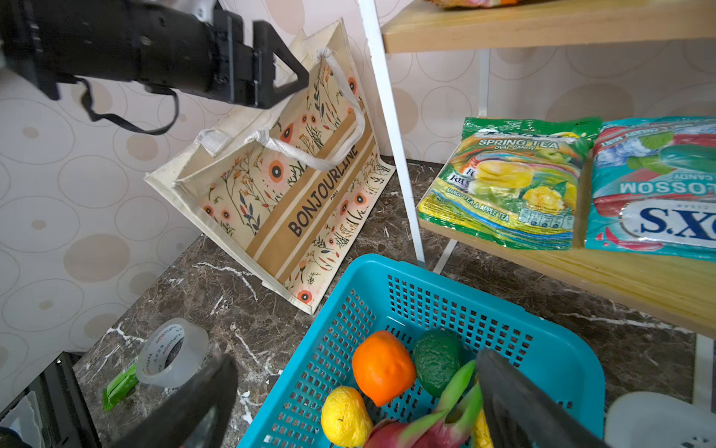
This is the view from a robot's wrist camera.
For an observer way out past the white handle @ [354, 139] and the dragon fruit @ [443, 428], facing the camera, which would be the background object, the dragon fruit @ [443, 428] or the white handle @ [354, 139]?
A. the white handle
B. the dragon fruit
B.

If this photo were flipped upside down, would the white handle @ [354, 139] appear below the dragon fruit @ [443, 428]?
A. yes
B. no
A.

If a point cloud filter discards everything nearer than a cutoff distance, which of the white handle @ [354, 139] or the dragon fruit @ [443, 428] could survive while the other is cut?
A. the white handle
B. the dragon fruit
A.

